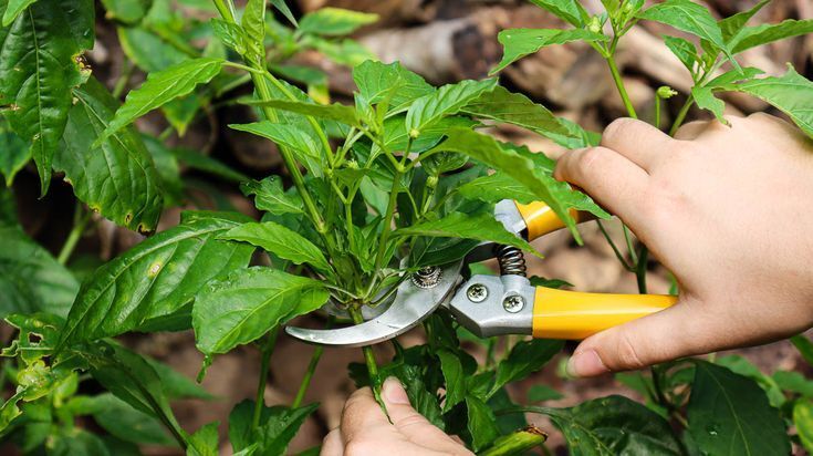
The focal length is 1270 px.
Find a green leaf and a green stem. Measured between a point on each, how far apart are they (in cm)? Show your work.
Green leaf: pixel (155, 279), depth ≈ 50.6 cm
Green stem: pixel (290, 158), depth ≈ 52.1 cm
Difference across the image ≈ 7.2 cm
Depth difference = 52.1 - 50.6 = 1.5 cm
Total distance = sqrt(difference across the image^2 + depth difference^2) = sqrt(7.2^2 + 1.5^2) = 7.4 cm
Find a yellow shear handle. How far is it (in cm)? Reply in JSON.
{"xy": [589, 311], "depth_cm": 54.4}
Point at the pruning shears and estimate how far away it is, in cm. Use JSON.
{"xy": [494, 296], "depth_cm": 54.6}
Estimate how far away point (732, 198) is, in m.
0.53
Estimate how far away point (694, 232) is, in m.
0.53
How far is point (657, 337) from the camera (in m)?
0.54
